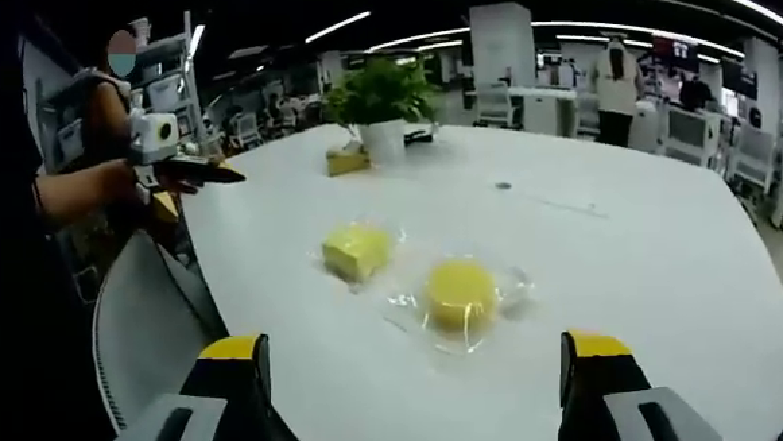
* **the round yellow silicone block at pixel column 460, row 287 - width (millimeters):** 78
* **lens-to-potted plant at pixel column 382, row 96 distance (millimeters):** 794
